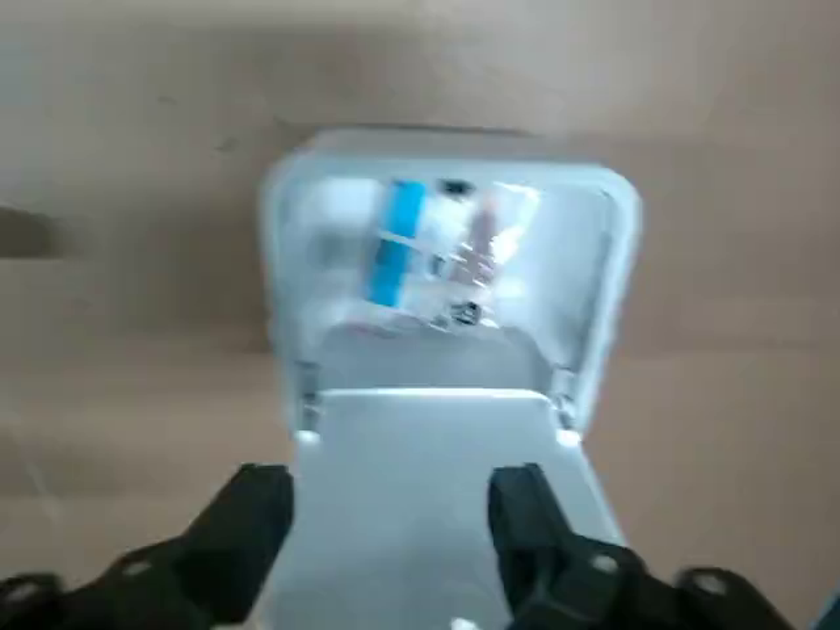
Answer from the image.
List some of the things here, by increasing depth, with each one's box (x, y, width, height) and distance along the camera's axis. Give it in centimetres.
white plastic box: [259, 129, 381, 501], 24.0 cm
blue strip: [382, 181, 43, 57], 30.6 cm
clear plastic bag: [362, 180, 177, 152], 32.1 cm
blue strip: [368, 240, 43, 67], 32.2 cm

